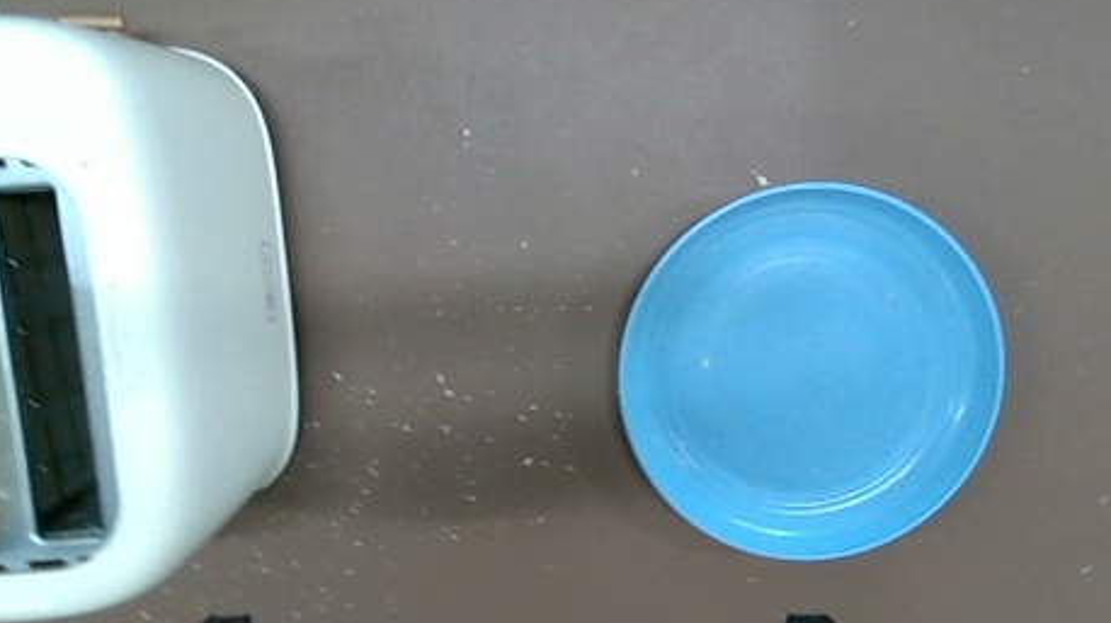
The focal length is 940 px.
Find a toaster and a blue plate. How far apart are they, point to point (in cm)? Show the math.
Toaster: pixel (90, 166), depth ≈ 32.3 cm
Blue plate: pixel (811, 347), depth ≈ 49.7 cm
Offset in the image plane ≈ 30.0 cm
Depth offset = 49.7 - 32.3 = 17.4 cm
Straight-line distance = √(offset in the image plane² + depth offset²) = √(30.0² + 17.4²) = 34.7 cm
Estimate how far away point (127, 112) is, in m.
0.331
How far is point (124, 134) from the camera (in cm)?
32.8
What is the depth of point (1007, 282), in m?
0.504
